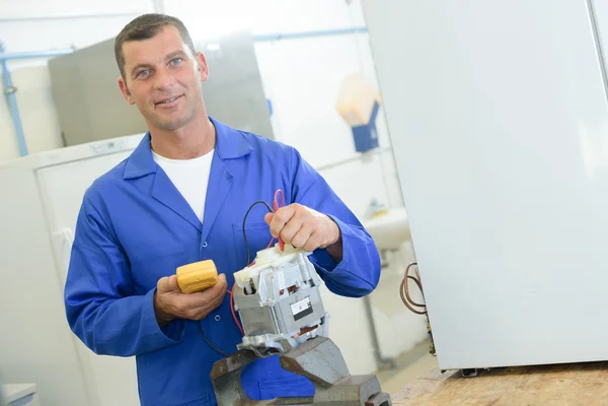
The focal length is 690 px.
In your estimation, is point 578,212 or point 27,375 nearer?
point 578,212

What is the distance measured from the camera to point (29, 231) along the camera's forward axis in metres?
2.32

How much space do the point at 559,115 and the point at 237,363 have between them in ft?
2.27

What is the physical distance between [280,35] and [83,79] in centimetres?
141

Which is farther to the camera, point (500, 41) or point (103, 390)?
point (103, 390)

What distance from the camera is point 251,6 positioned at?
3.67 meters

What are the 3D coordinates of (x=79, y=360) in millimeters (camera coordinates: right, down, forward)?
(-741, 520, 2291)

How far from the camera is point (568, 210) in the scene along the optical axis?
1.22m

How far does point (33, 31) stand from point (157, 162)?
1573 mm

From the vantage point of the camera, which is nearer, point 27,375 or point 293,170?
point 293,170

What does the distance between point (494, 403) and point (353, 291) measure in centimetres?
33

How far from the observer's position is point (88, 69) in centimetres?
253

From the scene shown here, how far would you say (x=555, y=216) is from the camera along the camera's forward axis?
124cm

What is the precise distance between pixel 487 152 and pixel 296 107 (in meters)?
2.57

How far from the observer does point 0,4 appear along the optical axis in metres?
2.63

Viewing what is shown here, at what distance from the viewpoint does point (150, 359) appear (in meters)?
1.38

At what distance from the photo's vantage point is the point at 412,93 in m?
1.35

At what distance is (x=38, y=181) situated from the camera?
88.0 inches

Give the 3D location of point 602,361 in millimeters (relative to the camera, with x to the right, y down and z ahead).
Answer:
(547, 291, 1272)

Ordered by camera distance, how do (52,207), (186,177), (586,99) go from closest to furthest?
(586,99), (186,177), (52,207)

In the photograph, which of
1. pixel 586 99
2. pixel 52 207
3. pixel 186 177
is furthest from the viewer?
pixel 52 207

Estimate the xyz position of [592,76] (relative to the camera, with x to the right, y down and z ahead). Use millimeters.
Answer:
(485, -212, 1168)

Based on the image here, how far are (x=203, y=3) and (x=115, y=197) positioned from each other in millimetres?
2222
